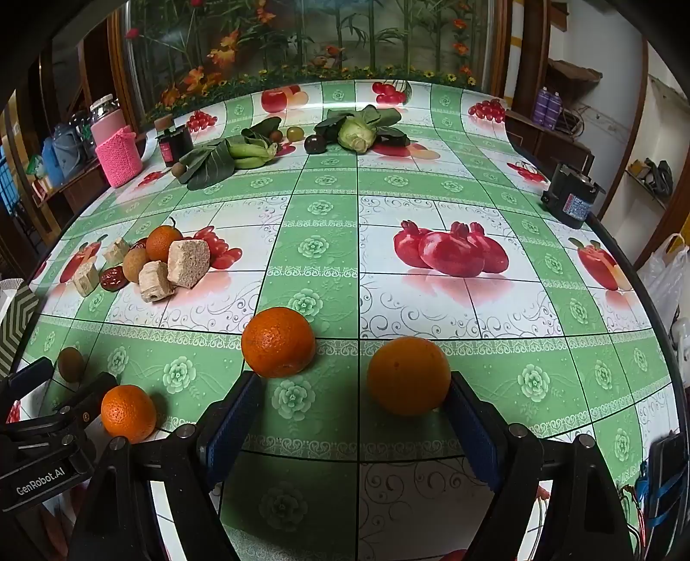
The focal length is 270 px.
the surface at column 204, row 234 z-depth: 7 inches
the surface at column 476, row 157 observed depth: 12 inches
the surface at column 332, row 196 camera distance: 8 inches
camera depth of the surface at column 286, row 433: 4 inches
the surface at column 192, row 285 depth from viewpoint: 6 inches
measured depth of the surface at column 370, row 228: 7 inches
